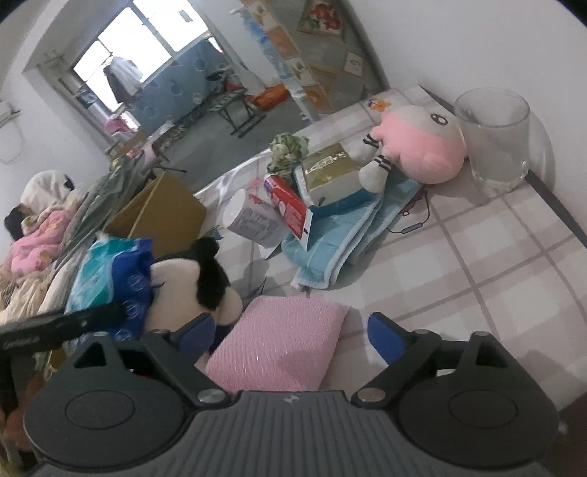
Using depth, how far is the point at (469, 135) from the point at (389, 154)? 8.0 centimetres
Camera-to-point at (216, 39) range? 189.8 centimetres
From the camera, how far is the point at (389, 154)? 23.1 centimetres
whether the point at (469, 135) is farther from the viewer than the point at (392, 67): no
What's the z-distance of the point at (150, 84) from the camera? 299.1 centimetres
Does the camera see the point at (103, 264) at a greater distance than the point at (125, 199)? no
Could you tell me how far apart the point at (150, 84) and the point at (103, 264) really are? 412.0 centimetres
